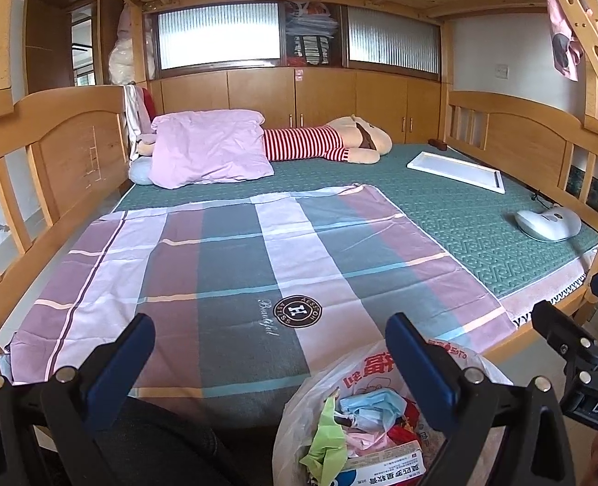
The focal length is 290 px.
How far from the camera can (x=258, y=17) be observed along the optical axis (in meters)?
1.269

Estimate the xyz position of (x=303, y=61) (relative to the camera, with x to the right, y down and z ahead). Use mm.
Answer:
(54, -1115, 1504)

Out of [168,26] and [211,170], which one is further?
[168,26]

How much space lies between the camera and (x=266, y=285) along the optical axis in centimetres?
54.2

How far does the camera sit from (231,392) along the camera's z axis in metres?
0.346

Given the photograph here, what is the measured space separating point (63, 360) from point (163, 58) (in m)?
1.647

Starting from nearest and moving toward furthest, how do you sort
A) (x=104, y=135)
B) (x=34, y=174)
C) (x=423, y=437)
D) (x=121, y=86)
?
(x=423, y=437)
(x=34, y=174)
(x=104, y=135)
(x=121, y=86)

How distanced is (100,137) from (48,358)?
0.831 m

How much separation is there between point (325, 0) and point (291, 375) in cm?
177.4

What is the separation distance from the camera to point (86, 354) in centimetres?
34.7

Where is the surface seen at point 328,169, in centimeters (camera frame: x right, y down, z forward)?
(13.2, -31.5, 119.6)

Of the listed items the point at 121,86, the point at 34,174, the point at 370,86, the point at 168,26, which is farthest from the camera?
the point at 370,86

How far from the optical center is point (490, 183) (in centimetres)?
111.9

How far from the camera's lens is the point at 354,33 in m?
1.387

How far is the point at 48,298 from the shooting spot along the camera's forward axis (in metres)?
0.423

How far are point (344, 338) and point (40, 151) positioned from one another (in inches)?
32.26

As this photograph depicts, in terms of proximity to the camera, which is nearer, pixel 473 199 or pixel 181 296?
pixel 181 296

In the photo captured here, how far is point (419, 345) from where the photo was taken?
3.65 inches

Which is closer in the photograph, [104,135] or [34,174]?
[34,174]

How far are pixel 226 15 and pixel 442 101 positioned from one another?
153.0 centimetres

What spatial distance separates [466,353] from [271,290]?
0.358 m

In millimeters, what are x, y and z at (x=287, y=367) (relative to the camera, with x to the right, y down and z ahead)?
(-13, 180, 384)

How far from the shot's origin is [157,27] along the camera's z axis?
115.1 cm
